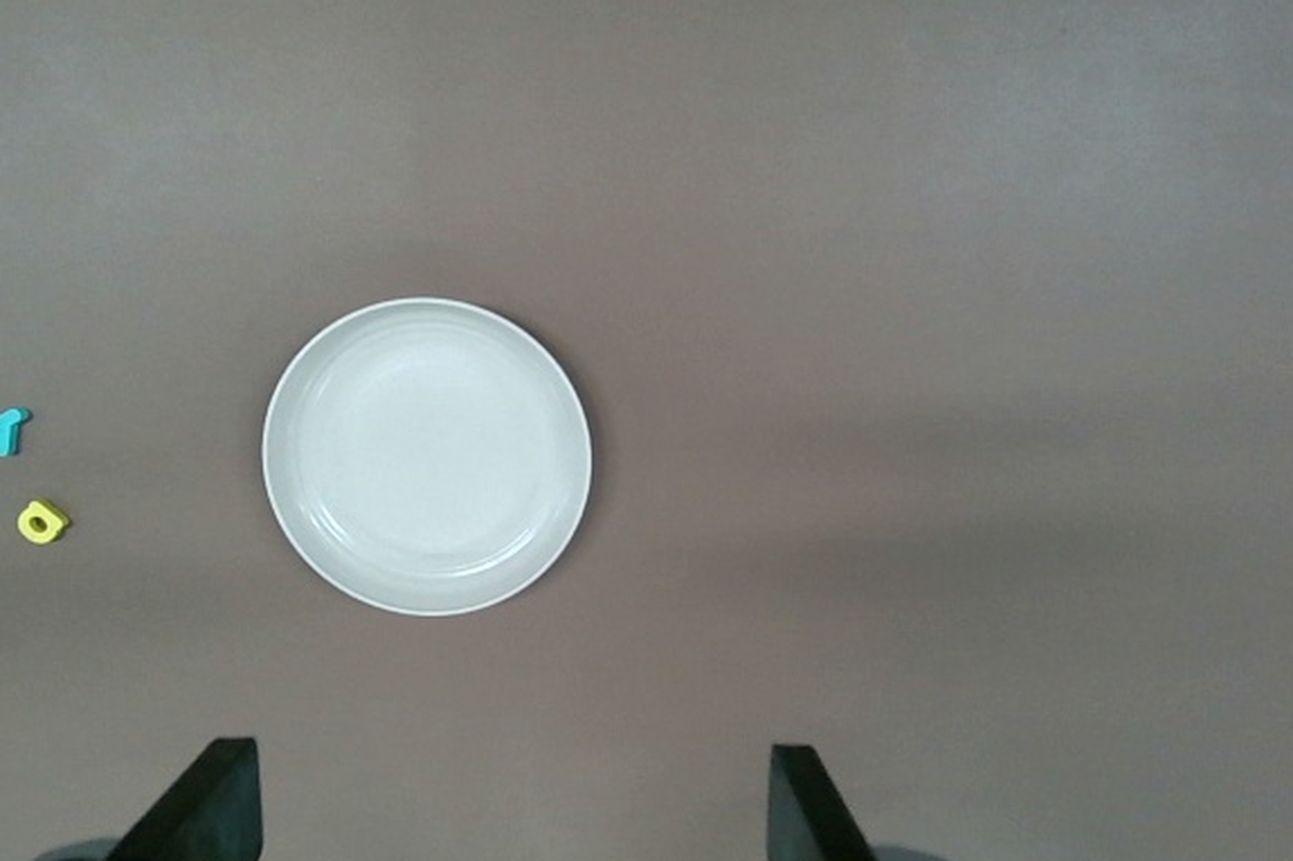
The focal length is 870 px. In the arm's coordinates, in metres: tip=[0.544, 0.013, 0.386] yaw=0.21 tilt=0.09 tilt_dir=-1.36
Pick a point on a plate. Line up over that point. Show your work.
Plate: pixel (426, 432)
Spot straight below the gripper: (555, 421)
Offset right in the image: about -0.080 m
Offset up in the image: about -0.007 m
Image right, in the arm's axes = (cos(yaw), sin(yaw)) = (cos(0.21), sin(0.21)) = (0.978, 0.208)
Image up, in the arm's axes = (-sin(yaw), cos(yaw)) = (-0.208, 0.978)
Move = offset right * image right + offset up * image up = -0.080 * (0.978, 0.208) + (-0.007) * (-0.208, 0.978) = (-0.077, -0.023) m
New position = tip + move = (0.544, 0.013) + (-0.077, -0.023) = (0.467, -0.010) m
Length of the move = sqrt((-0.077)^2 + (-0.023)^2) = 0.080 m
Lined up before the move (within 0.02 m)? 0.080 >= 0.02, so no
